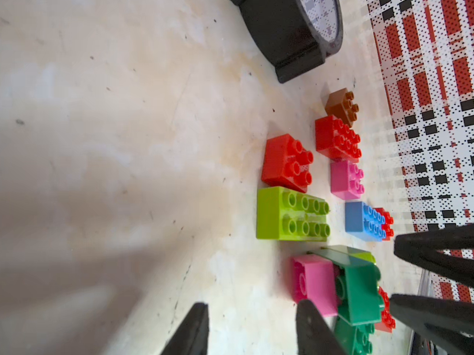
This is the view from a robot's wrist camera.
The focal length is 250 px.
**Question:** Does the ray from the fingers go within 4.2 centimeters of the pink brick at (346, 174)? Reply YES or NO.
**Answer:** NO

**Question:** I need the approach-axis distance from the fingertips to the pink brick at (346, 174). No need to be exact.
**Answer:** 16 centimeters

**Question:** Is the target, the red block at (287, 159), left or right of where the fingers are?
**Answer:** right

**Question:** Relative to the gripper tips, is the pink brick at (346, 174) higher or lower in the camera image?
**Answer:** higher

